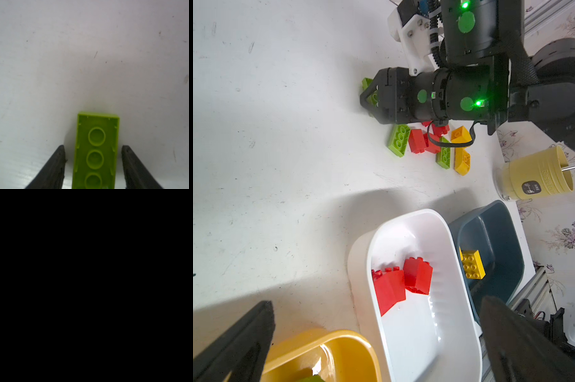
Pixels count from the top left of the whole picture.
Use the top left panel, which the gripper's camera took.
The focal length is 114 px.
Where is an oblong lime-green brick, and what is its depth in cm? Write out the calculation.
Pixel: (96, 159)
Edge pixels: (75, 149), (116, 153)
Span in the image = √((116 - 75)² + (153 - 149)²) = 41 px
Actual span ≈ 3.1 cm
Depth = focal length × actual span / span in the image = 114 × 3.1 / 41 = 8.6 cm
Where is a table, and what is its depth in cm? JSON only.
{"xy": [16, 56], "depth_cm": 9.5}
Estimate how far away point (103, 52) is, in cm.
9.7
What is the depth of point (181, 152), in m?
0.098
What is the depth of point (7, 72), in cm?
9.4
